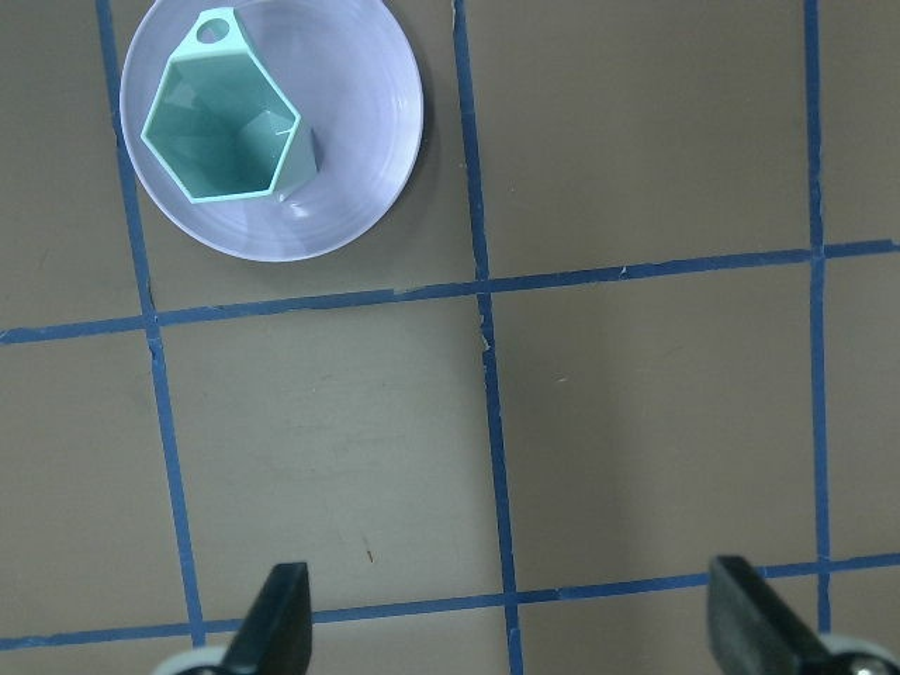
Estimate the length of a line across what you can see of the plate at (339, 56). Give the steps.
Physical size ≈ 20.3 cm
Opposite edges: (123, 130), (421, 130)
Size in the image = 421 - 123 = 298 px
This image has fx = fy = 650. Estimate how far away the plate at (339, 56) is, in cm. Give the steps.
Depth = focal length * physical size / size in the image = 650 * 20.3 / 298 = 44.3 cm
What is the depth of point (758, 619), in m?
0.121
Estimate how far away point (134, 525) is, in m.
0.492
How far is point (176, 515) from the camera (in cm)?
49.2
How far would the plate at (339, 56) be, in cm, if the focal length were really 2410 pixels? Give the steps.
Depth = focal length * physical size / size in the image = 2410 * 20.3 / 298 = 164.2 cm
